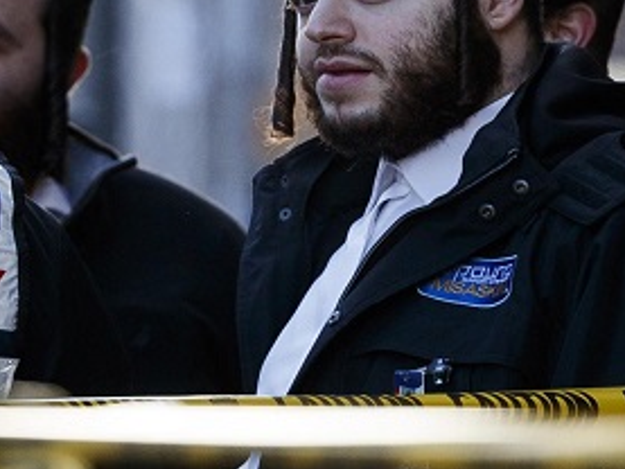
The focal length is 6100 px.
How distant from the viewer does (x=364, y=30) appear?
7.13 m

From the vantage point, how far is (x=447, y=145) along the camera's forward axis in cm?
711

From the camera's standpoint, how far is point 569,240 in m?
6.65

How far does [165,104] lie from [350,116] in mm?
12193

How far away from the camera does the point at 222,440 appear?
15.0ft

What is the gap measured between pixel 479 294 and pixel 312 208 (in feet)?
2.85

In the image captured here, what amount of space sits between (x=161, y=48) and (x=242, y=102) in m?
13.6

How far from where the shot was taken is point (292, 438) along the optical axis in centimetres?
478

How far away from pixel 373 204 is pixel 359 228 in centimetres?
3

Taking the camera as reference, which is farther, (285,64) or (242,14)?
(242,14)

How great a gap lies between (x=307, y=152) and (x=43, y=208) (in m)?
0.95

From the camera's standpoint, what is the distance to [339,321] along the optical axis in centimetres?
676

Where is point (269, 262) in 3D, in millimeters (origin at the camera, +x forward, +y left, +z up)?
(7483, 53, -35)

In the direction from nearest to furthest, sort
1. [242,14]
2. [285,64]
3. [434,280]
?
1. [434,280]
2. [285,64]
3. [242,14]

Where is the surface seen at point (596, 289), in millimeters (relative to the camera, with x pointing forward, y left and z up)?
(6541, -305, -59)

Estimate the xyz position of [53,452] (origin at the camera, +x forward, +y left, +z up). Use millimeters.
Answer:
(4448, 189, -159)

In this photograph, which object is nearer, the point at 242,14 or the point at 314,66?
the point at 314,66

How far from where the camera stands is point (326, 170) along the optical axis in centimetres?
755

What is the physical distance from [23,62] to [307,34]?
7.10 feet

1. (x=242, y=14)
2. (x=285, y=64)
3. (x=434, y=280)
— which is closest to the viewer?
(x=434, y=280)

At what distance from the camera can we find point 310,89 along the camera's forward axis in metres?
7.31

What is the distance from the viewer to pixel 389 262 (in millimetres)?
6826
